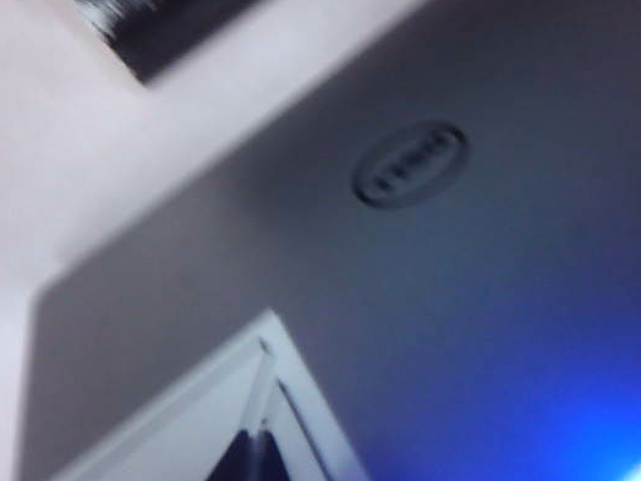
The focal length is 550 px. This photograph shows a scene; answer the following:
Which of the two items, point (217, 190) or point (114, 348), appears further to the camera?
point (217, 190)

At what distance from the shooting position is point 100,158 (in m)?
0.28

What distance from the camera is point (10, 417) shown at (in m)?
0.28

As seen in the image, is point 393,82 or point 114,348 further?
point 393,82

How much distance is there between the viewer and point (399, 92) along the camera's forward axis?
0.21 m

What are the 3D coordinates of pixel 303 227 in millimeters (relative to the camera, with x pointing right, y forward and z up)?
(-5, 183, 4)

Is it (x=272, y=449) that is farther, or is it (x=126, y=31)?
(x=126, y=31)

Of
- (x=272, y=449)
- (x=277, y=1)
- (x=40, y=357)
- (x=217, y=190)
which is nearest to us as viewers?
(x=272, y=449)

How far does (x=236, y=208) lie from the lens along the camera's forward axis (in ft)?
0.71

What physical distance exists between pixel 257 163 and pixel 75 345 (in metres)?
0.10

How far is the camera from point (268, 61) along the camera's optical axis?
0.29m

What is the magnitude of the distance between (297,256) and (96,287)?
0.11 meters

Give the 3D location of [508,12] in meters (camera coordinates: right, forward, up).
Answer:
(0.072, 0.213, 0.087)

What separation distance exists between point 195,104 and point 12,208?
0.344 ft

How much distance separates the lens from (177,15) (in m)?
0.25

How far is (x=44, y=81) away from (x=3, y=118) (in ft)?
0.09

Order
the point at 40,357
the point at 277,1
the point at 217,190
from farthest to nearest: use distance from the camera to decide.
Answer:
the point at 277,1 → the point at 217,190 → the point at 40,357

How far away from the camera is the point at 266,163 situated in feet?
0.77

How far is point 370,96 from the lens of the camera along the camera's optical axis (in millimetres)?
226

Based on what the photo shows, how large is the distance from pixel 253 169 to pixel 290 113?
5.1 cm

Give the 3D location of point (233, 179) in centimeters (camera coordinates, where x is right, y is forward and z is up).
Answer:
(-3.8, 24.3, 2.7)

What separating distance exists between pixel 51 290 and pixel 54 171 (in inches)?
2.34

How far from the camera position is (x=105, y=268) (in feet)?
0.82
